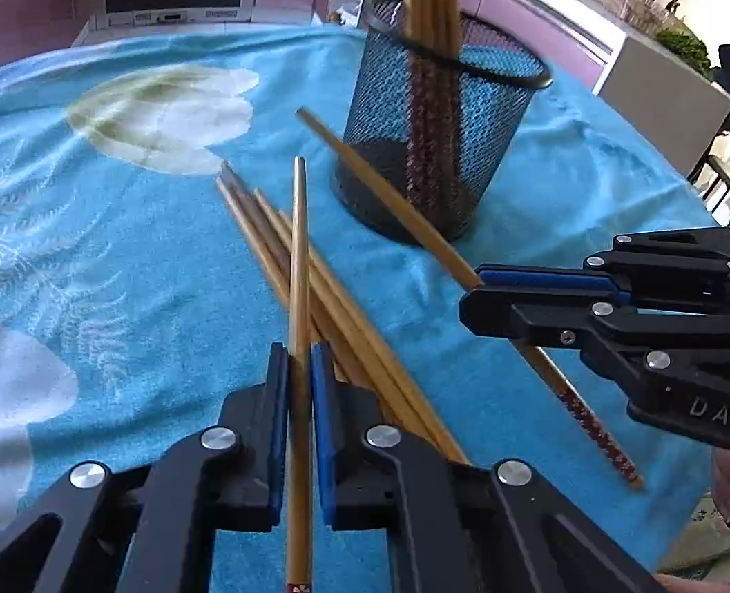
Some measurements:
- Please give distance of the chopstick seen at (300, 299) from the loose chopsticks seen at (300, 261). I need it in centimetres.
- 1.8 centimetres
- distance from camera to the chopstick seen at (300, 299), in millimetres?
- 141 millimetres
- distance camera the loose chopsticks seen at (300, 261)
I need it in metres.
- 0.153 metres
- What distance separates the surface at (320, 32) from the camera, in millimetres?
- 321 millimetres
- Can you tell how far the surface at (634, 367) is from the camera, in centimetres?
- 9.7 centimetres
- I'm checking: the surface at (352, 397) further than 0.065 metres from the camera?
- yes
